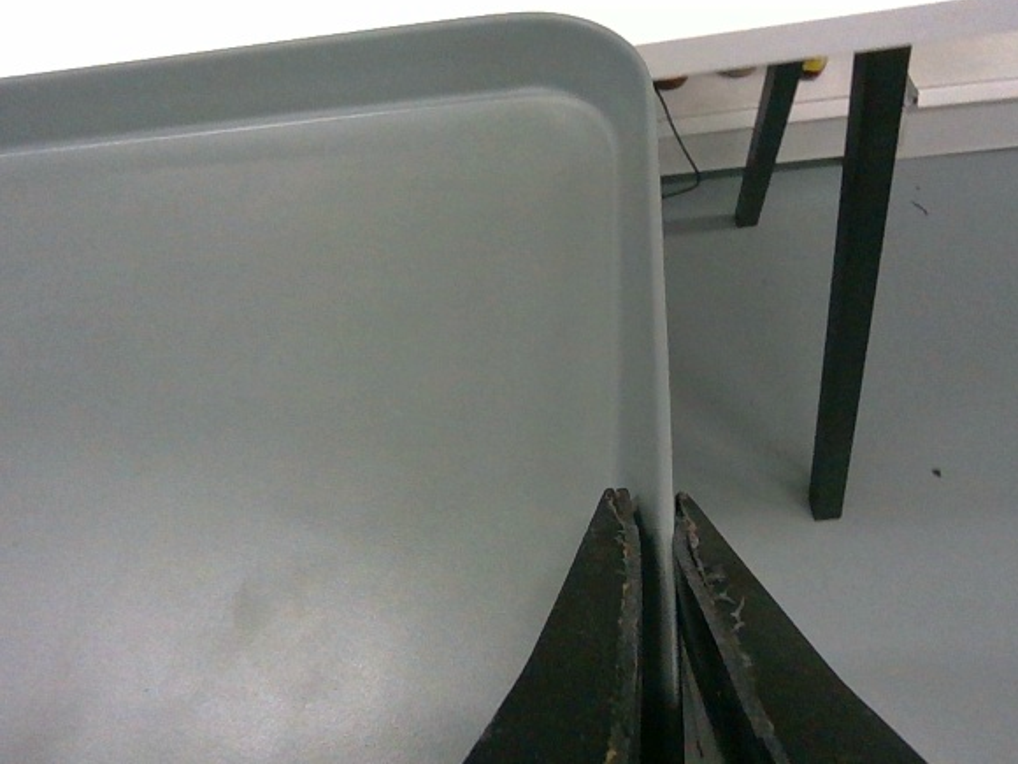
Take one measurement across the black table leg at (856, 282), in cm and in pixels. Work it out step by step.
Physical size ≈ 4.0 cm
Edge pixels: (832, 279), (874, 285)
Size in pixels = √((874 - 832)² + (285 - 279)²) = 42 px
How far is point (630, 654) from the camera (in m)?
0.069
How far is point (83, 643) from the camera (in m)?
0.107
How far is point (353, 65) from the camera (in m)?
0.169
